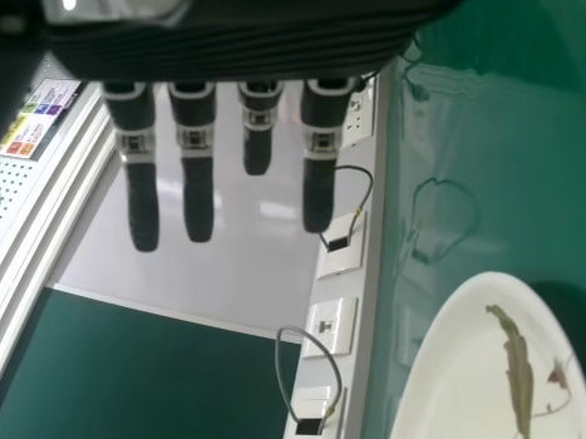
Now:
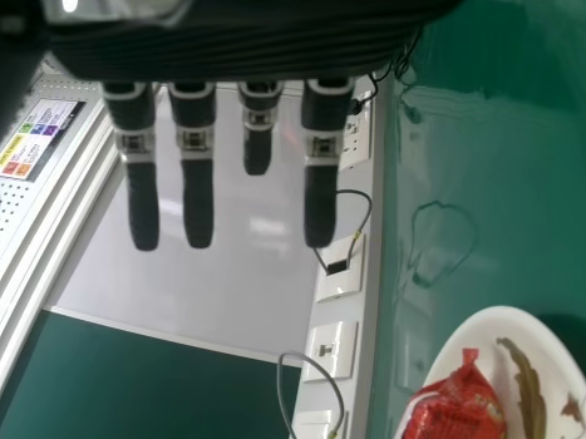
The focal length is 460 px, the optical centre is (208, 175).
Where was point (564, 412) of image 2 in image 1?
[550, 378]
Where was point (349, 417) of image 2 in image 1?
[347, 393]
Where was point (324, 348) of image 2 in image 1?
[324, 324]
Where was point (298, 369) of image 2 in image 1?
[297, 345]
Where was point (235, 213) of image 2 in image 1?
[236, 191]
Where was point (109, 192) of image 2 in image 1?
[109, 176]
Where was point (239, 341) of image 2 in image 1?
[240, 318]
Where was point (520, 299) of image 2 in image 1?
[511, 267]
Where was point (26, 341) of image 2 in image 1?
[29, 320]
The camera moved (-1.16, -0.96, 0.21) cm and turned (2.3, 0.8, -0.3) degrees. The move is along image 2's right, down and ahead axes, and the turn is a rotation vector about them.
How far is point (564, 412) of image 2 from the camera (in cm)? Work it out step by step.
In image 1: (550, 378)
Lens distortion: too large to triangulate
Estimated depth ≈ 13.6 cm
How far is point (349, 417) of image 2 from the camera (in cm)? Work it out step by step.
In image 1: (347, 393)
Lens distortion: too large to triangulate
Estimated depth ≈ 63.3 cm
